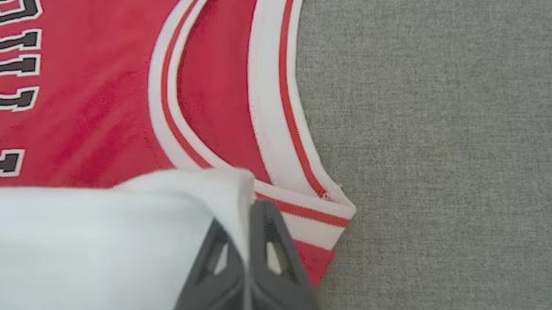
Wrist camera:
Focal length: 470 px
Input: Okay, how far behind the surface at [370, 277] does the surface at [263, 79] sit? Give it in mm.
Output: 29 mm behind.
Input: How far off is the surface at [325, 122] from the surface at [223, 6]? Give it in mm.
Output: I'd say 75 mm.
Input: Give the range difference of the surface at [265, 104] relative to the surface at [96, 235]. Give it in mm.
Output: It's 78 mm deeper.
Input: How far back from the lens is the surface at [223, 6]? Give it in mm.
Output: I'd estimate 216 mm.
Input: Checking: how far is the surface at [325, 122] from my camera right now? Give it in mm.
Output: Estimated at 193 mm.
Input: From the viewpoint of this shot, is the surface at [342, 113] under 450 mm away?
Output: yes
